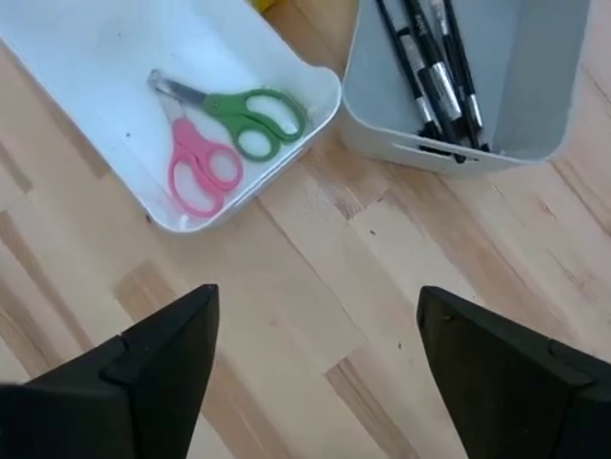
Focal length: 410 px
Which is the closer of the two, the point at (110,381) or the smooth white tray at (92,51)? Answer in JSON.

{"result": "point at (110,381)"}

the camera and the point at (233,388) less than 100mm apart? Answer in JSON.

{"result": false}

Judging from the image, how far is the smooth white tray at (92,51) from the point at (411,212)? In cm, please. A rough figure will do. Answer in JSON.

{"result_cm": 28}

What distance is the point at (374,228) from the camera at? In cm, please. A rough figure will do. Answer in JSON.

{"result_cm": 33}

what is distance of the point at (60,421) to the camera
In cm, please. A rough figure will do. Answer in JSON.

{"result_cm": 4}

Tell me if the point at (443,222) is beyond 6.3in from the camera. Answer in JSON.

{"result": true}

